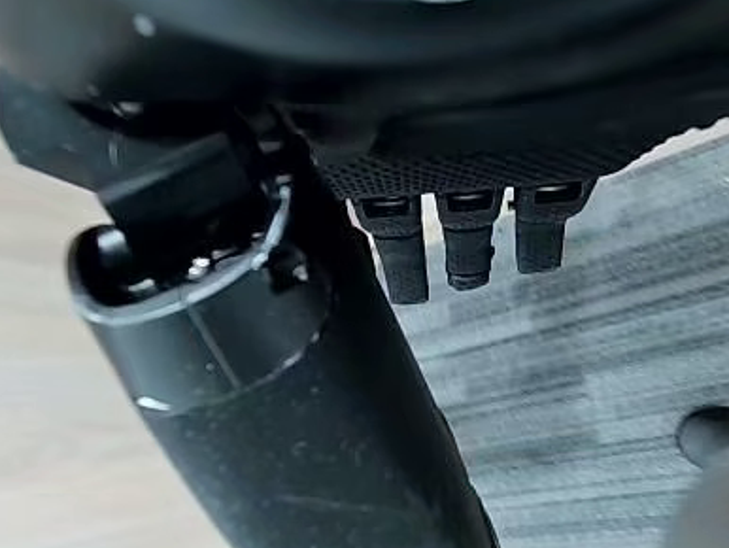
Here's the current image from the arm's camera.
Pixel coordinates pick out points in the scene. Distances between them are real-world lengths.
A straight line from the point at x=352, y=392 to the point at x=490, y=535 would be 0.045 m long.
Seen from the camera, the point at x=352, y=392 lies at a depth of 0.063 m.
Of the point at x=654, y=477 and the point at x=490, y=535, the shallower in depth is the point at x=490, y=535.
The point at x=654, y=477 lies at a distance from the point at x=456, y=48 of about 0.641 m.
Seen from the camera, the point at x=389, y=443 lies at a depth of 0.067 m.
